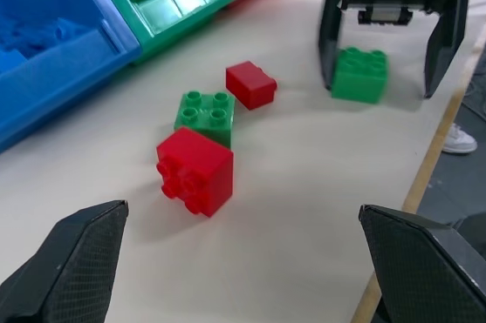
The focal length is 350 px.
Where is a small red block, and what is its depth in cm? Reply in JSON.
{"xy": [195, 165], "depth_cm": 16.0}
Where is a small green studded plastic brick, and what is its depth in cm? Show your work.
Pixel: (362, 71)
Edges: (335, 70), (387, 78)
Size in pixels = √((387 − 335)² + (78 − 70)²) = 53 px
Physical size ≈ 3.3 cm
Distance from the camera = focal length × physical size / size in pixels = 350 × 3.3 / 53 = 21.8 cm
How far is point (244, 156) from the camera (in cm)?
20.6
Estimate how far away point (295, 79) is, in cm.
25.0
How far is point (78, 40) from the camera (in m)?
0.212
